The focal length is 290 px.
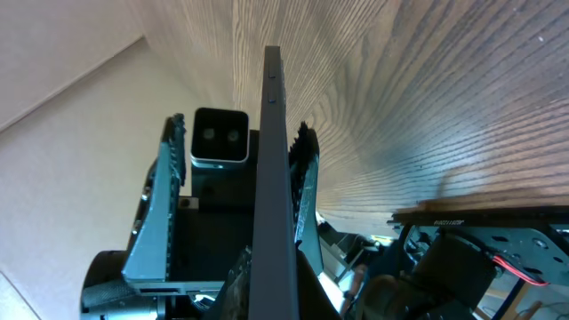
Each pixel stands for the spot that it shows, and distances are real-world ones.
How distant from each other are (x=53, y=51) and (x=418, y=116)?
0.802m

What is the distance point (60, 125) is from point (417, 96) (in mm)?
932

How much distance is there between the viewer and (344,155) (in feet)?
1.442

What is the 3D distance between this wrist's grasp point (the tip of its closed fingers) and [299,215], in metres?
0.044

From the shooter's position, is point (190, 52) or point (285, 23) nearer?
point (285, 23)

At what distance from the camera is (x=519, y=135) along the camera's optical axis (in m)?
0.207

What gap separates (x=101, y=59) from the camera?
2.667ft

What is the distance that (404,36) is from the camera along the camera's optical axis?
21.8 centimetres

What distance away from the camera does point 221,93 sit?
680mm

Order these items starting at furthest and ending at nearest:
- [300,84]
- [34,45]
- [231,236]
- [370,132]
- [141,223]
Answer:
[34,45] > [300,84] > [370,132] > [231,236] > [141,223]

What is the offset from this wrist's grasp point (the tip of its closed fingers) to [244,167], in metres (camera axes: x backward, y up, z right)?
(-0.108, 0.029, -0.027)

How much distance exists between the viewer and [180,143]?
13.2 cm

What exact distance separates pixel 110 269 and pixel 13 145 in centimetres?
82.8

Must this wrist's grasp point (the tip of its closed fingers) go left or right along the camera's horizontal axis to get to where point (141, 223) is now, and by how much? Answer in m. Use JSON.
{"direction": "left", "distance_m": 0.062}

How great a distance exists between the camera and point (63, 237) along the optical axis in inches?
30.63

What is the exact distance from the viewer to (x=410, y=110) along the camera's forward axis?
27.0cm

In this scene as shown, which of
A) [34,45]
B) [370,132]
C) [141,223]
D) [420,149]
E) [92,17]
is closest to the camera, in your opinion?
[141,223]

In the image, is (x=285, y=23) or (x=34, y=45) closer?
(x=285, y=23)

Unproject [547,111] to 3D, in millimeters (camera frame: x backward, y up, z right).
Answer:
(-182, 30, 169)

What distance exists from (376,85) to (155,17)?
557 mm

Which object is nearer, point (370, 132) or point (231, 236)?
point (231, 236)

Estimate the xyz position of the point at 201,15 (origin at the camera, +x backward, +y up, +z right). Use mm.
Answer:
(-451, 225, -127)

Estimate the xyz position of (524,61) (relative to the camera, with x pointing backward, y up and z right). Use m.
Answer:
(-0.171, 0.058, 0.146)

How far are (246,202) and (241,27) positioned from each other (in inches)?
11.38

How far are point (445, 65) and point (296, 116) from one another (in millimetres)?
275

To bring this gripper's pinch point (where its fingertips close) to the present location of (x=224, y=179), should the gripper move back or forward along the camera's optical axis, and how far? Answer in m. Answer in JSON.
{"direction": "forward", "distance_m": 0.099}

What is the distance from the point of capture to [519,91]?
0.185m
